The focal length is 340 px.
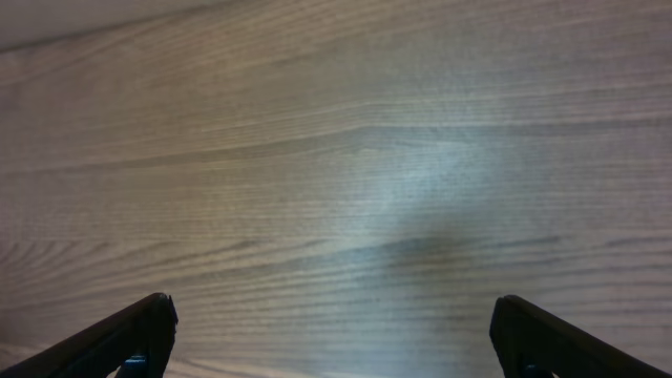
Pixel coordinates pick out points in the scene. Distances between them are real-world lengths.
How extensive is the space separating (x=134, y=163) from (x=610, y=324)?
0.470 metres

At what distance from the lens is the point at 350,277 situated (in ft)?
1.008

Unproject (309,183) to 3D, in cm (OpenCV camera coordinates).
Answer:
(-2.3, -0.4, 32.5)

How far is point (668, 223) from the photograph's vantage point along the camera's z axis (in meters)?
0.246

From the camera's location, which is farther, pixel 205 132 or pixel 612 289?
pixel 205 132

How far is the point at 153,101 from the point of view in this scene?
1.258 ft

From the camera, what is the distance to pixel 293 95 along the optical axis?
0.336 metres

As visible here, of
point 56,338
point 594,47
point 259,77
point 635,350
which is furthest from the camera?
point 56,338

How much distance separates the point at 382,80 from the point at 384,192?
10.3cm

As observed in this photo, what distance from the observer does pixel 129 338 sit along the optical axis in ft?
0.245

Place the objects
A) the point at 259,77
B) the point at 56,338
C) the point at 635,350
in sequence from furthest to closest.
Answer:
the point at 56,338
the point at 259,77
the point at 635,350

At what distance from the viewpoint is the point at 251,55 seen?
1.158ft

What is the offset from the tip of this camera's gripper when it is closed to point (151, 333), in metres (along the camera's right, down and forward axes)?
(-0.045, 0.001, -0.011)

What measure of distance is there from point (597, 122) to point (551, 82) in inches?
1.83

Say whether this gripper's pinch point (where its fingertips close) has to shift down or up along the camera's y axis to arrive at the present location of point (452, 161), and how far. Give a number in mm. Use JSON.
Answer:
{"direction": "up", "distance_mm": 57}

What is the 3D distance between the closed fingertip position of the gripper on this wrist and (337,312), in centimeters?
22.7

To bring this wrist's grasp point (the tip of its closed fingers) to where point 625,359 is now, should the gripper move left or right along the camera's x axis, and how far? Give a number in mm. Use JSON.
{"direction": "right", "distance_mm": 52}

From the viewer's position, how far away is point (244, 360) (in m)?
0.329

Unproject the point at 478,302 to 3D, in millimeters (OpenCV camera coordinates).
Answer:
(119, 94, 277)

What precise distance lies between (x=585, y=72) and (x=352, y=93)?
19.0cm

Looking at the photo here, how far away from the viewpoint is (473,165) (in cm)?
28.6

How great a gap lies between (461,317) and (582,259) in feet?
0.334

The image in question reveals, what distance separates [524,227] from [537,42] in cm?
15.3

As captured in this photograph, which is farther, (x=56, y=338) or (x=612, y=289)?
(x=56, y=338)

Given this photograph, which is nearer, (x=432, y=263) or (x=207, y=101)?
(x=432, y=263)

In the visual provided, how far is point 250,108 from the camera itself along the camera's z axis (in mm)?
348

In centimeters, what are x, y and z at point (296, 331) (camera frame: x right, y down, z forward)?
(-3.4, 13.4, 31.7)
